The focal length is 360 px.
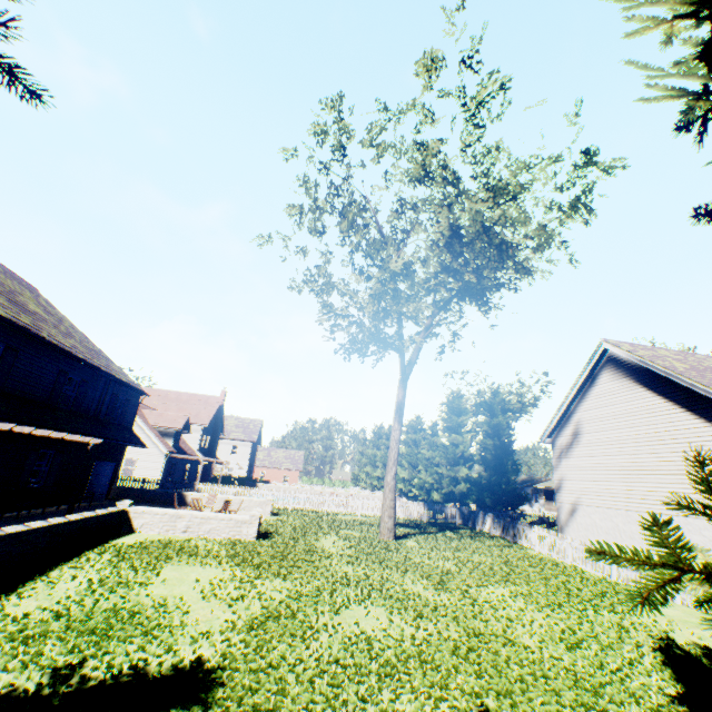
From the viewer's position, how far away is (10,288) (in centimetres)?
1616

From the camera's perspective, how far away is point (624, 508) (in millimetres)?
15750

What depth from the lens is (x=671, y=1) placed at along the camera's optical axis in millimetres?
2080

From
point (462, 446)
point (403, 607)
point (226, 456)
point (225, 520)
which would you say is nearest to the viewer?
point (403, 607)

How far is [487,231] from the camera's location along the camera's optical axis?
55.0ft

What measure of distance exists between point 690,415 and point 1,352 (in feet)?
85.2

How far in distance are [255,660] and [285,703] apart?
1.04m

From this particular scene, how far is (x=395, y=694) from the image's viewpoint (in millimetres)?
5766

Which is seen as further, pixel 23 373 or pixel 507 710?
pixel 23 373

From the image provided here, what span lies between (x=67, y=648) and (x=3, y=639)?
1083 mm

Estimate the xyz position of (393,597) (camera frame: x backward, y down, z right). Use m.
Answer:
(-9.39, 6.38, 0.98)

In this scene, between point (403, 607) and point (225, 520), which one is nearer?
point (403, 607)

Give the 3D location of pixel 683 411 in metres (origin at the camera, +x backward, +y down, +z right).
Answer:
(-13.88, 2.15, 12.78)

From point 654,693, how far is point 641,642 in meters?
2.12

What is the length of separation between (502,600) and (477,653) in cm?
333

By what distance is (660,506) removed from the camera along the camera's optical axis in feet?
46.8

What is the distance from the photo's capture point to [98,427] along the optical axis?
61.8ft

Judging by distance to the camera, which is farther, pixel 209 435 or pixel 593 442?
pixel 209 435

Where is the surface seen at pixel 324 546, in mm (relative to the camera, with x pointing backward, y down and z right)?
(-14531, 7788, -1294)

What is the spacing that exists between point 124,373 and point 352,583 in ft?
68.3

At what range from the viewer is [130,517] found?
45.1 ft

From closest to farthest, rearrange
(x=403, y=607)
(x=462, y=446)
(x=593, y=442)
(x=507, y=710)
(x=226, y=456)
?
(x=507, y=710), (x=403, y=607), (x=593, y=442), (x=462, y=446), (x=226, y=456)

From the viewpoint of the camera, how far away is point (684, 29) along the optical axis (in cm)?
250
